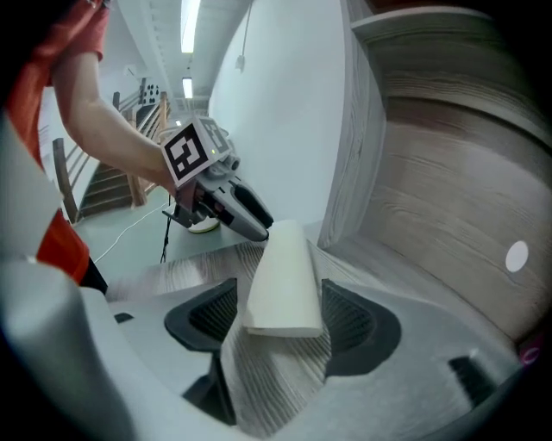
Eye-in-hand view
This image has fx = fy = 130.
Prompt: How far back from the lens is the spot at pixel <243, 134> in millimetres? Roughly is fine.
Response: 810 mm

Prompt: So is the spot at pixel <222, 143> further from the camera than 80 mm, would you say? Yes or no?
Response: Yes

Prompt: Estimate how far from the lens the spot at pixel <191, 232> is. [millimetres] Roughly is fine.
Response: 1005 mm

Prompt: how far the spot at pixel <222, 143> from the spot at pixel <255, 247>
[millimetres] Roughly is fine.
Response: 163 mm

Prompt: What's the z-distance of the spot at pixel <255, 247> from the camera in millimetres? Roughly is fine.
Response: 198 mm

Prompt: How far is the spot at pixel <358, 181> from me, looking through this camera in millimetres? Roughly is fine.
Response: 179 mm

